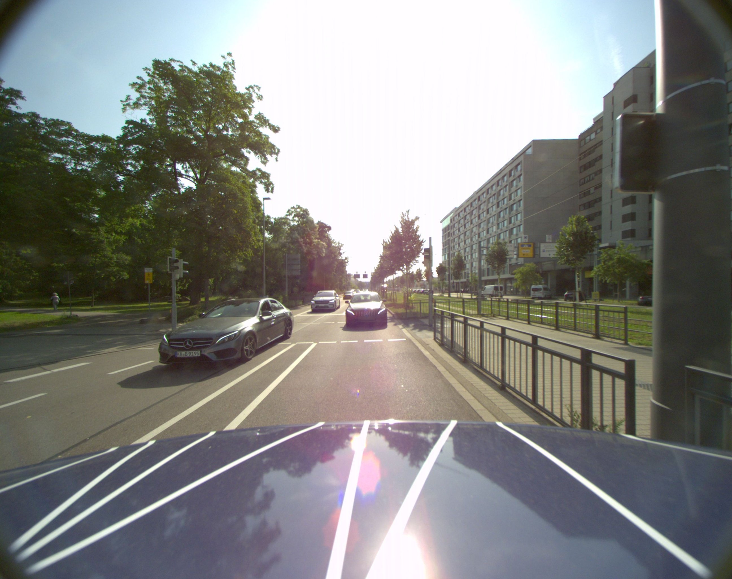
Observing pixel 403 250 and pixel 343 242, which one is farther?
pixel 343 242

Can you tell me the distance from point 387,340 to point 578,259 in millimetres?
19185

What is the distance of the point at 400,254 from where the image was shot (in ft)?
59.8

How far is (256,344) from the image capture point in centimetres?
638

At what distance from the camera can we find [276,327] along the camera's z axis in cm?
756

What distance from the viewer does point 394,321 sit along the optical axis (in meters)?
13.1

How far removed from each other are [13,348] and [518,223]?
7059 cm

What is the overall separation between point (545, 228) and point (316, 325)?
6219cm

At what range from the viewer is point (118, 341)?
947 cm

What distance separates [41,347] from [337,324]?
10250 mm

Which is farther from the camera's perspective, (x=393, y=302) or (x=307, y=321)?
(x=393, y=302)

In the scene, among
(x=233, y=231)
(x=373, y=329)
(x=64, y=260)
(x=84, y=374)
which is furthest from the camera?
(x=64, y=260)

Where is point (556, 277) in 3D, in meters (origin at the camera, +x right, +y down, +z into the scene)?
(35.90, -2.91, 48.93)

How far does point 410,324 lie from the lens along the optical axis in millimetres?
11430

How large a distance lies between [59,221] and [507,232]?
72.9 metres

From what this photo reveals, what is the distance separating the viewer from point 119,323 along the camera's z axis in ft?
46.4

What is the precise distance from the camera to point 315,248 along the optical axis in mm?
33049

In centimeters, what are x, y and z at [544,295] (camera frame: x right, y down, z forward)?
(2815, 51, 4076)

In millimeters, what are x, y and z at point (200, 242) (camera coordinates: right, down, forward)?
(-9954, -2931, 15285)

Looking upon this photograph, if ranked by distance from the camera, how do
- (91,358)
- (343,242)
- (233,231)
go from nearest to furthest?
(91,358) < (233,231) < (343,242)

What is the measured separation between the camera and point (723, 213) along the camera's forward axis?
1.55 m

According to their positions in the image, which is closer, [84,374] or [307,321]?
[84,374]

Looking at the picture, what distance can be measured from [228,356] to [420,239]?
1603 centimetres
